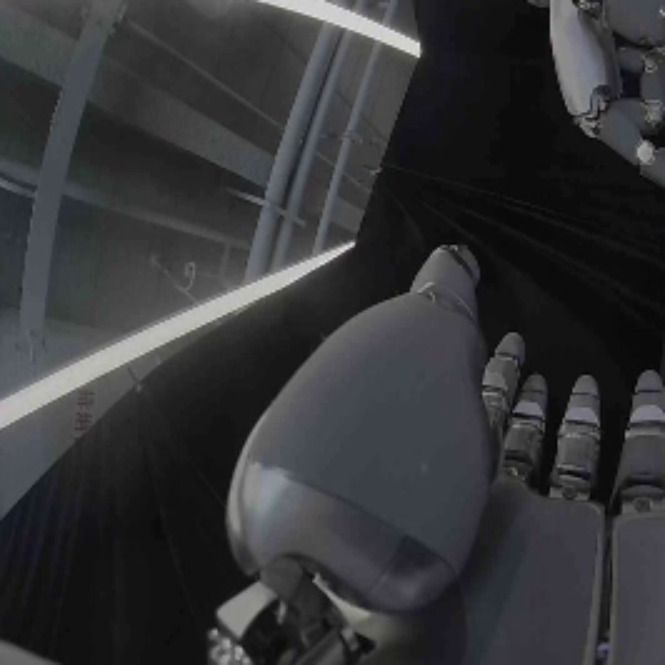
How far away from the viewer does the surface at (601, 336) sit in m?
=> 0.78
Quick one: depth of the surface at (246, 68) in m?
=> 2.24
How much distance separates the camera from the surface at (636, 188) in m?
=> 0.76
